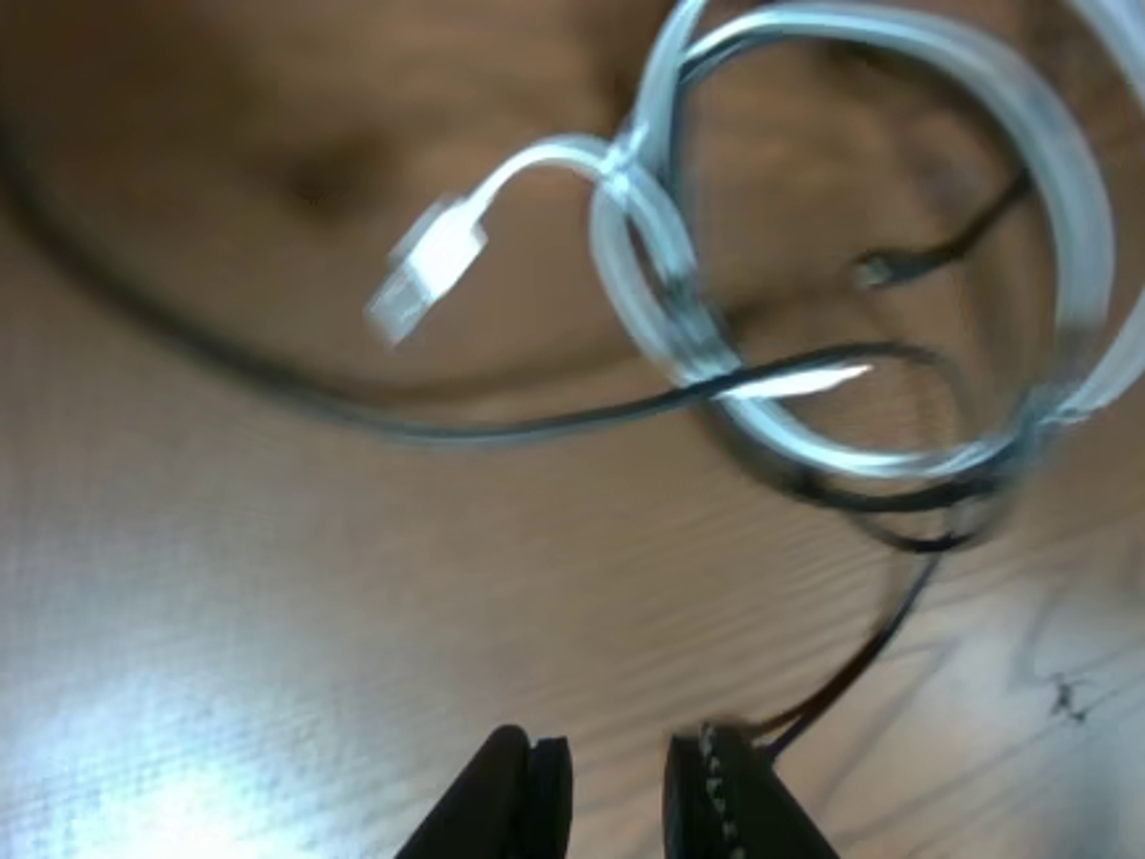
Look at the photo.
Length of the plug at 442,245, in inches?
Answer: 1.6 in end to end.
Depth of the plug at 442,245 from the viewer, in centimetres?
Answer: Maybe 21.1 cm.
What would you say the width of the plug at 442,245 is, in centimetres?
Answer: Looks like 1.6 cm.
